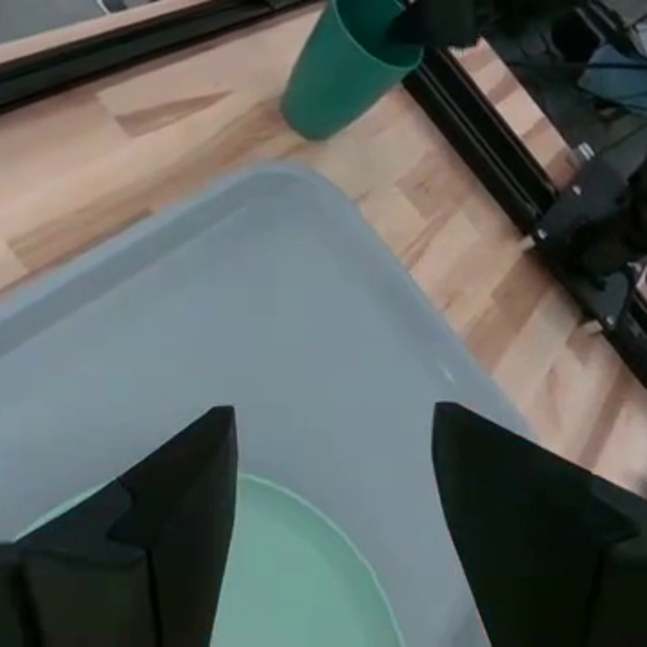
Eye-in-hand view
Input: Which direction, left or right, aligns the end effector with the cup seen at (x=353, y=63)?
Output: Right
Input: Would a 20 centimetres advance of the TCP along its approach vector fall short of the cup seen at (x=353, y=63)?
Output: Yes
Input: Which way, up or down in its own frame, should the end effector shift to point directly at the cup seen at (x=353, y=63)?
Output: Up
